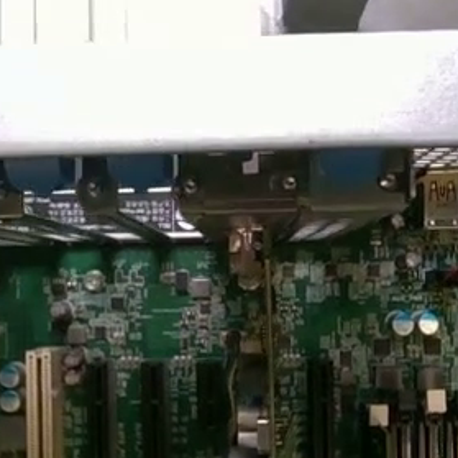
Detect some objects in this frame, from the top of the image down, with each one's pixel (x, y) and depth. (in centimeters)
1. blue plastic object: [340, 168]; 12.5 cm
2. blue plastic object: [141, 173]; 12.6 cm

